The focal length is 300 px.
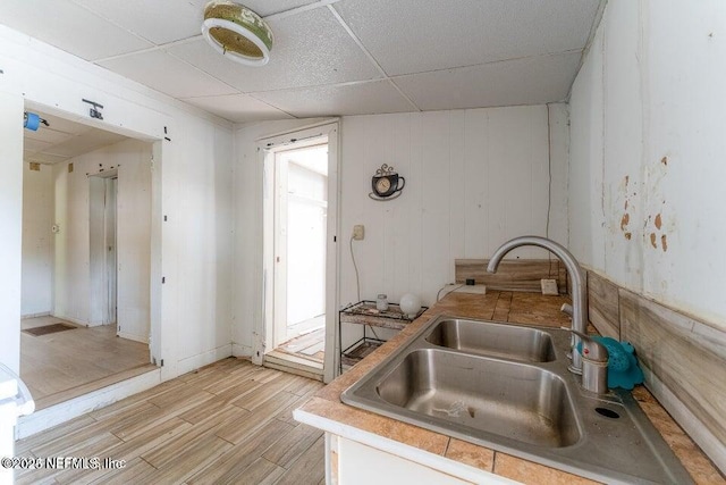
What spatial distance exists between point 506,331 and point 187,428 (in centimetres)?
208

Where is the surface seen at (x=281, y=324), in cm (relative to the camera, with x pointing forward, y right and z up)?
(335, -92, -92)

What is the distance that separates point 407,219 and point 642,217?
176 centimetres

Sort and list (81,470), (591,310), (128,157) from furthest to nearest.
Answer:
(128,157) > (81,470) > (591,310)

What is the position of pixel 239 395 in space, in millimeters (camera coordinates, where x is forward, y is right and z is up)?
(2398, -997, -1240)

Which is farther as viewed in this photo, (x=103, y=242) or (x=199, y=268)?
(x=103, y=242)

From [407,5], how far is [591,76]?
0.97 m

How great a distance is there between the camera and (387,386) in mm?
813

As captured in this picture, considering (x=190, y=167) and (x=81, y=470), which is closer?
(x=81, y=470)

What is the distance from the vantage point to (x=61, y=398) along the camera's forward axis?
6.72 feet

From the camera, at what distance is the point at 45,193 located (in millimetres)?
4641

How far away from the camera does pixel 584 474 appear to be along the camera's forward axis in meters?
0.46

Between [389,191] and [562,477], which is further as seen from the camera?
[389,191]

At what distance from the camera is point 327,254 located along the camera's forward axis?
9.14 feet

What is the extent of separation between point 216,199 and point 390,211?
1.86m

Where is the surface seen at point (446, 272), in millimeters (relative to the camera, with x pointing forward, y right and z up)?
(2424, 682, -241)

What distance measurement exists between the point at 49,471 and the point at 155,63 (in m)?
2.48

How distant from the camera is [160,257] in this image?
2590mm

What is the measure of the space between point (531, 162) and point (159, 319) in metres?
3.30

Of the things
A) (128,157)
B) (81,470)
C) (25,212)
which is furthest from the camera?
(25,212)

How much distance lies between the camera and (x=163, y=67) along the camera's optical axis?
2035 mm

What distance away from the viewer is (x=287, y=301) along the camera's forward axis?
11.9 feet

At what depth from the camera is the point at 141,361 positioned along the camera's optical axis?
2805 millimetres
